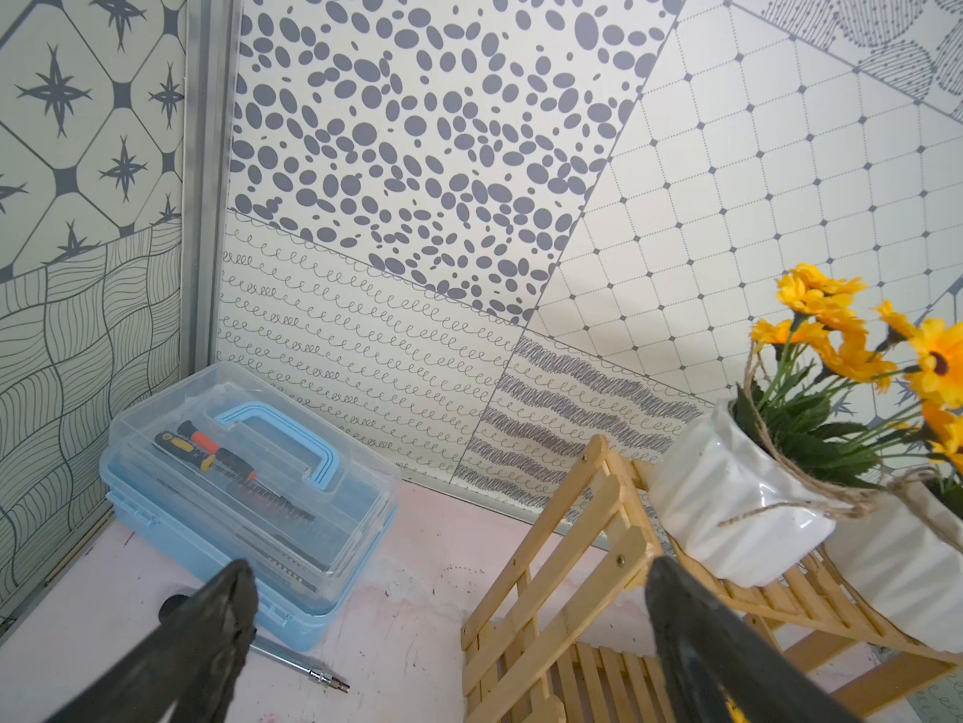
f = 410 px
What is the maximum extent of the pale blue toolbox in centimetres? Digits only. 26.1
